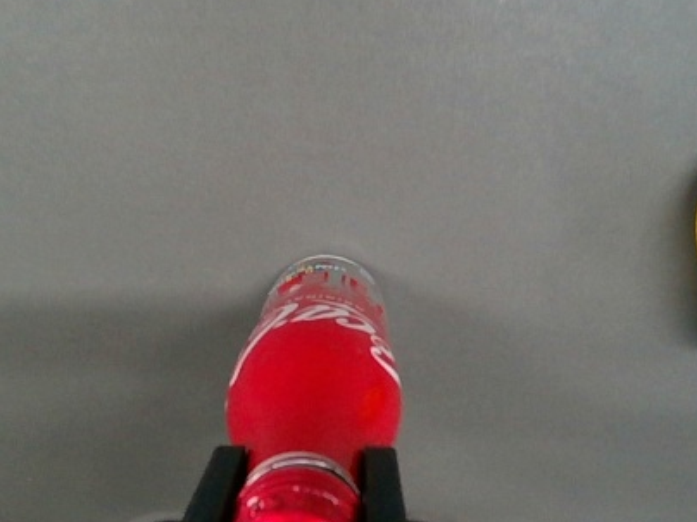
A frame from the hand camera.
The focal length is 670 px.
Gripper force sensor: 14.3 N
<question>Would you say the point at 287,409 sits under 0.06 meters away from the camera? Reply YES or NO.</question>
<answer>NO</answer>
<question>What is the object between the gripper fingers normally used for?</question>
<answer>Holding a drink</answer>
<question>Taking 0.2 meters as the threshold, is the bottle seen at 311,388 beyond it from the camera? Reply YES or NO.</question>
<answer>NO</answer>
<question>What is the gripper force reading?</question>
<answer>14.3 N</answer>
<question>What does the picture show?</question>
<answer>A red bottle with white script lettering sits between two black gripper fingers against a plain grey surface, with a sliver of something yellow at the right edge.</answer>
